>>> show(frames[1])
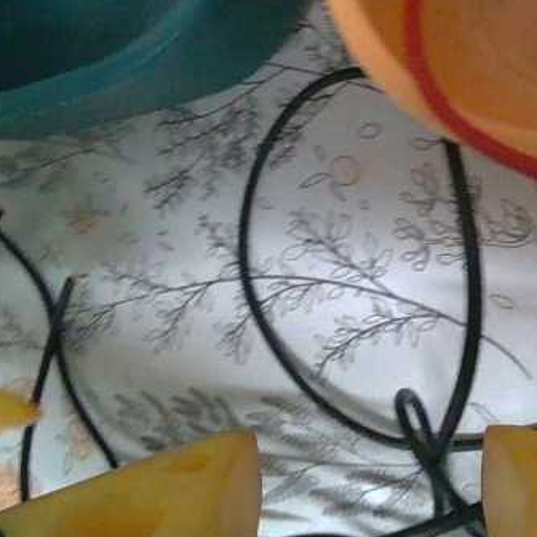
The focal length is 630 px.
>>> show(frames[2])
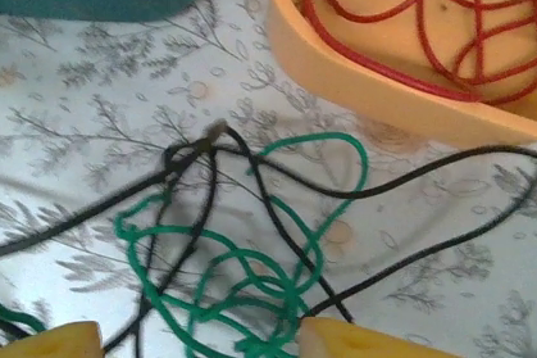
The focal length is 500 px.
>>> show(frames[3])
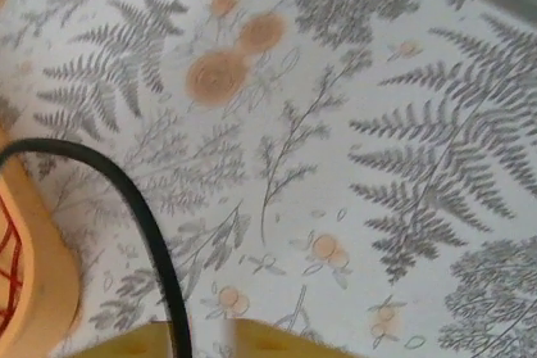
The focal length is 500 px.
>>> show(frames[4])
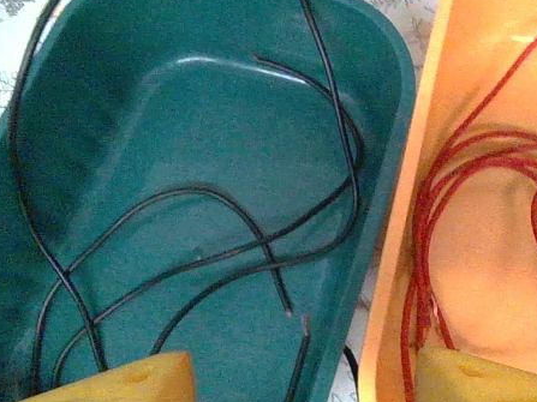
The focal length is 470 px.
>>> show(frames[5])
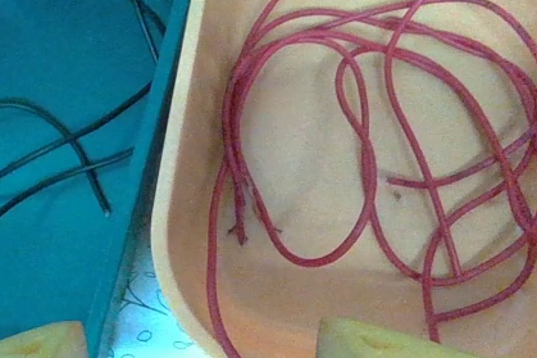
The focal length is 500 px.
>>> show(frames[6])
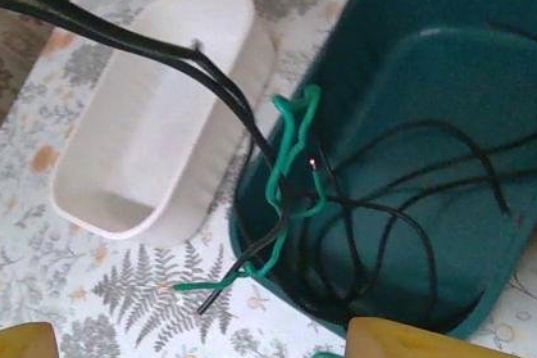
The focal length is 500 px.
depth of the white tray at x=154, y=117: 20.8 inches
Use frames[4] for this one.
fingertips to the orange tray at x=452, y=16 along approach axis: 5.9 inches
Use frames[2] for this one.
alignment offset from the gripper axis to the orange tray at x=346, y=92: Right: 2.5 inches, then up: 0.2 inches
